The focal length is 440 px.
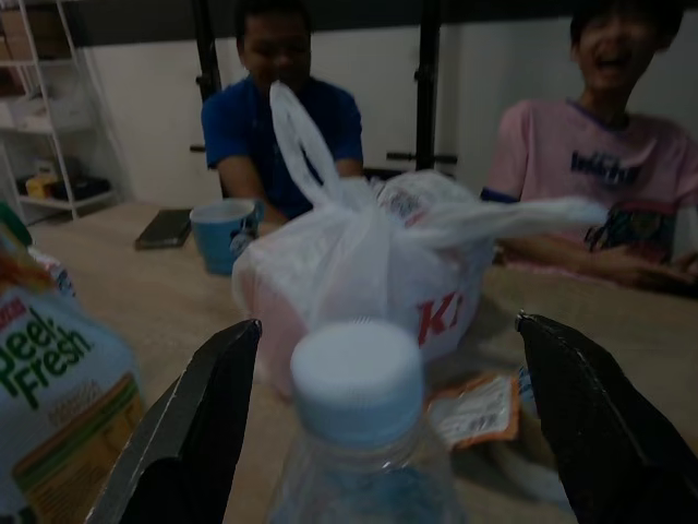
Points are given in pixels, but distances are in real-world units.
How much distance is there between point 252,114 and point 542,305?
0.758 m

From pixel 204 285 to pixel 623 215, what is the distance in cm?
83.2

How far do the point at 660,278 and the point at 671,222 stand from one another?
13.3cm

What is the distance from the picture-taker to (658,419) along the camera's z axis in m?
0.071

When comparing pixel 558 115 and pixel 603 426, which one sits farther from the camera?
pixel 558 115

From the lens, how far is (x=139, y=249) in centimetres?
64.3

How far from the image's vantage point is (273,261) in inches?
12.31

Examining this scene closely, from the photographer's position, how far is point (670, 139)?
85.8 centimetres

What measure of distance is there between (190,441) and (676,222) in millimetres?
1074

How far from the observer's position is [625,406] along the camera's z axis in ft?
0.237

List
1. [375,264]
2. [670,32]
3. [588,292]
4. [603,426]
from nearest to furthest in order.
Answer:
[603,426] → [375,264] → [588,292] → [670,32]

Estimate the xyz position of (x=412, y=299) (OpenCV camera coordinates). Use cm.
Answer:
(4.7, 3.3, 32.4)

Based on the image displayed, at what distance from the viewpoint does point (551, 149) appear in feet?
3.015

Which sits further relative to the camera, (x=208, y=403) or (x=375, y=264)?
(x=375, y=264)

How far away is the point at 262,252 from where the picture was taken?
319 mm

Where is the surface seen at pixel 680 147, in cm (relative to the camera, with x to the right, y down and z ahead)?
(64.6, -20.9, 85.3)

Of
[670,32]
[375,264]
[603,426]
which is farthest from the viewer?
[670,32]

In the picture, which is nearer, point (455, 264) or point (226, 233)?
point (455, 264)

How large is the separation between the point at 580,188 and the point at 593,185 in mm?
25

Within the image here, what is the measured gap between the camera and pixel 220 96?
0.970 meters

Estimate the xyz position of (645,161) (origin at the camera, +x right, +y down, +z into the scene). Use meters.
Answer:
(0.592, -0.188, 0.873)

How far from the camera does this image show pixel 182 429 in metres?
0.068

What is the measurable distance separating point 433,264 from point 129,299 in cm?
36.9
